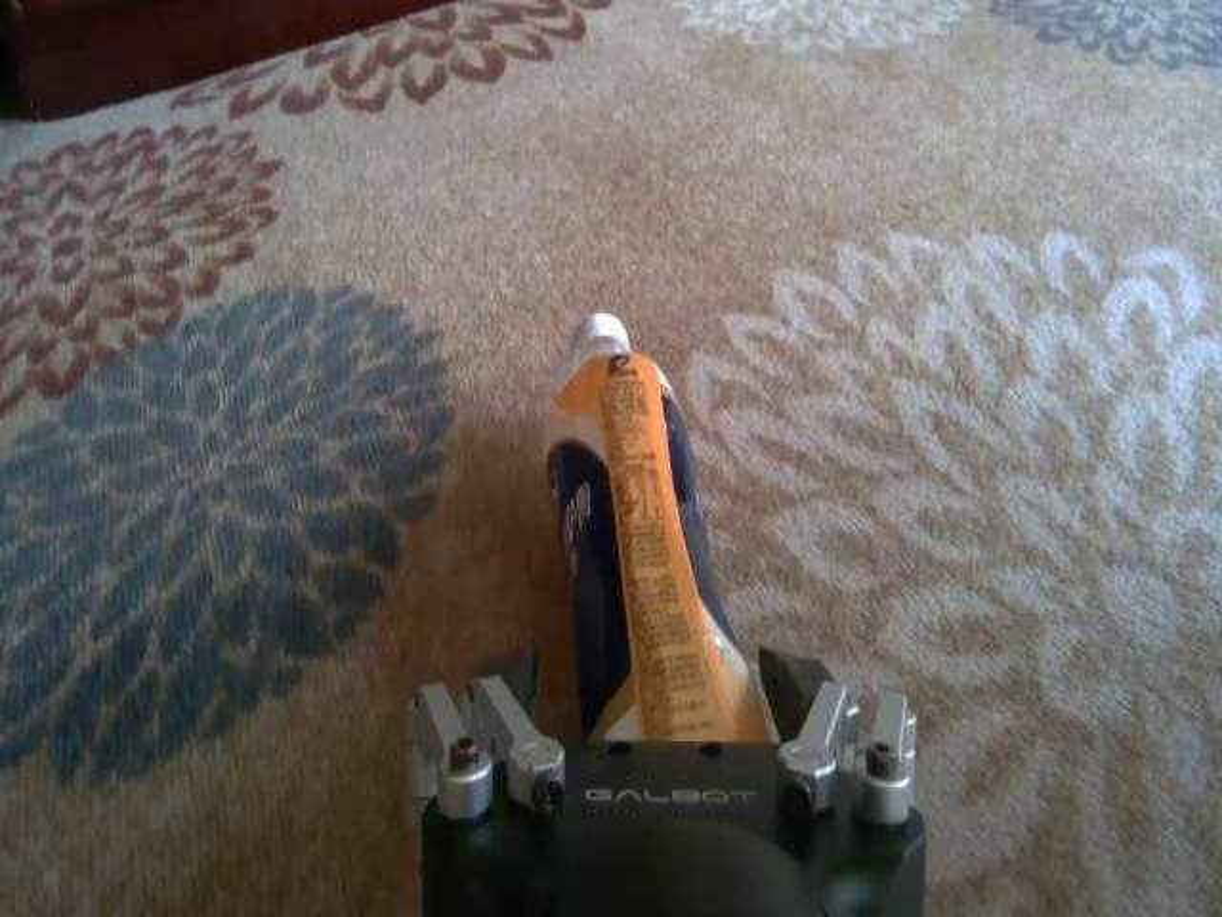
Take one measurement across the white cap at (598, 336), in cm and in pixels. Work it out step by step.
True span ≈ 2.6 cm
Opposite edges: (571, 344), (624, 329)
Span in the image = √((624 − 571)² + (344 − 329)²) = 55 px
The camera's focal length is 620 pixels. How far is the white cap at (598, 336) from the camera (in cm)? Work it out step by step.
Depth = focal length × true span ÷ span in the image = 620 × 2.6 ÷ 55 = 29.3 cm
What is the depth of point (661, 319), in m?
0.368
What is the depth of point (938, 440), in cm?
30.6
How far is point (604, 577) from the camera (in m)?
0.209
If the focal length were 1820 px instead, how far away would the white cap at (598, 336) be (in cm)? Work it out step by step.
Depth = focal length × true span ÷ span in the image = 1820 × 2.6 ÷ 55 = 86.0 cm
